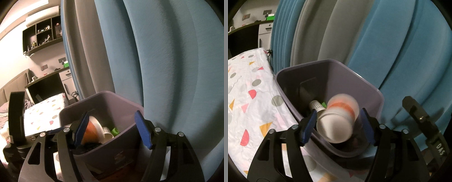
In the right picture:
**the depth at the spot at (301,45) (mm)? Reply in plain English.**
Around 284 mm.

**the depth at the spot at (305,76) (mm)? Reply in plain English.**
Around 236 mm.

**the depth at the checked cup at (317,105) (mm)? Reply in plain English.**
Around 334 mm.

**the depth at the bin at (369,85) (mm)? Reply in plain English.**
Around 260 mm.

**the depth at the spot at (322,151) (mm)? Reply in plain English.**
Around 115 mm.

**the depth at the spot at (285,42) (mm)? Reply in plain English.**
Around 333 mm.

